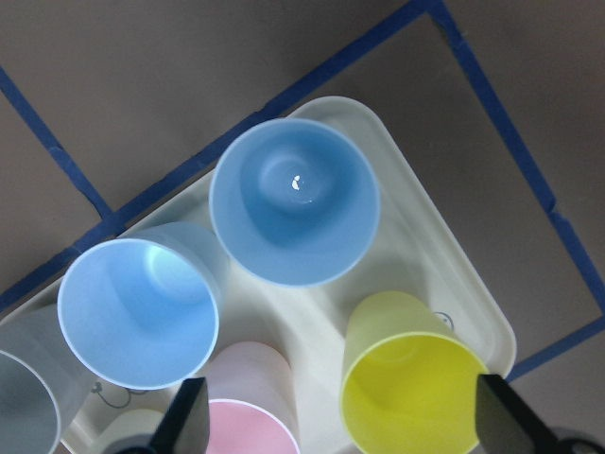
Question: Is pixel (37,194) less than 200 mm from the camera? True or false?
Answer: False.

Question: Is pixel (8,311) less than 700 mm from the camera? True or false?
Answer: True.

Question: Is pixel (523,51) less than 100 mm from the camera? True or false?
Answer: False.

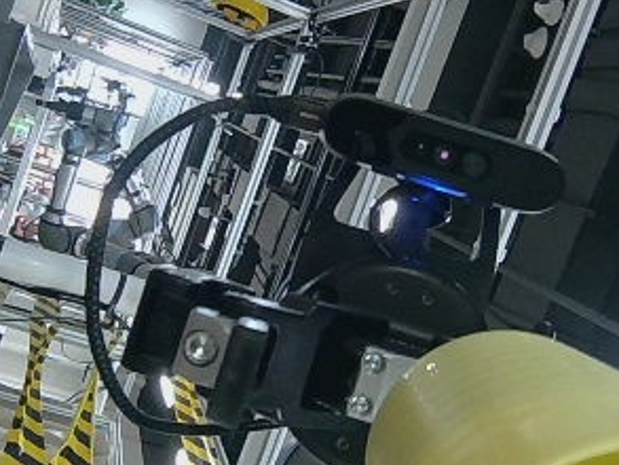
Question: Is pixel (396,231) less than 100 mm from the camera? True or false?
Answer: False.

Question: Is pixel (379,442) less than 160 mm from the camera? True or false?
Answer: False.

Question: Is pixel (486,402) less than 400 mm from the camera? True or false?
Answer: True.

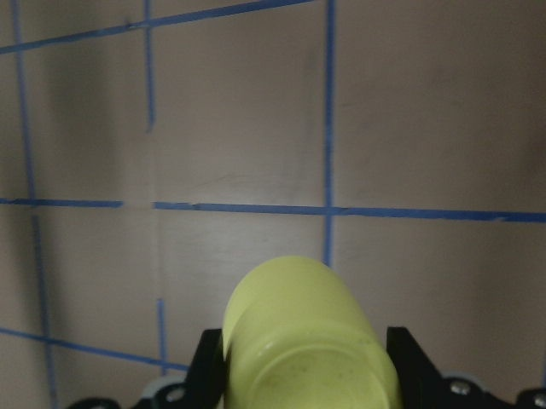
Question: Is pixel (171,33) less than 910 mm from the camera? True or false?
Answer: True.

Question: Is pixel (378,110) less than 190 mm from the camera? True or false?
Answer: False.

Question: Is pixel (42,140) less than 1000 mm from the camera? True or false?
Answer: True.

